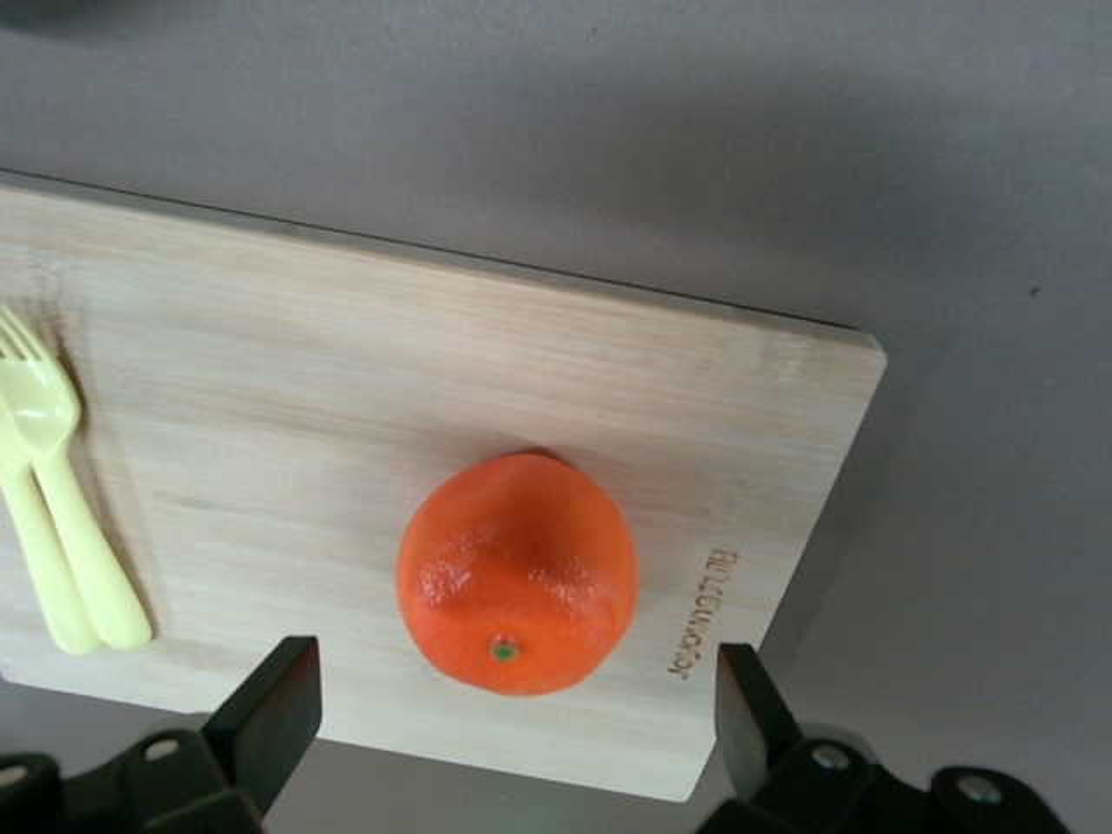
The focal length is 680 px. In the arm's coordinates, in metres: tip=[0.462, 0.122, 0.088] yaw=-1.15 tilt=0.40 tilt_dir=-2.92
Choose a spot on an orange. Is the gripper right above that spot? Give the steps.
Orange: at (516, 574)
Going straight down, the gripper lands at: (531, 604)
Gap right in the image ≈ -0.004 m
Gap up in the image ≈ 0.008 m
Image right, in the arm's axes = (cos(yaw), sin(yaw)) = (cos(-1.15), sin(-1.15)) = (0.408, -0.913)
Image up, in the arm's axes = (-sin(yaw), cos(yaw)) = (0.913, 0.408)
Move = gap right * image right + gap up * image up = -0.004 * (0.408, -0.913) + 0.008 * (0.913, 0.408) = (0.006, 0.007) m
Goal = tip + move = (0.462, 0.122) + (0.006, 0.007) = (0.468, 0.129) m
Distance to move = sqrt(0.006^2 + 0.007^2) = 0.009 m
Lined up (within 0.02 m)? 0.009 < 0.02, so yes
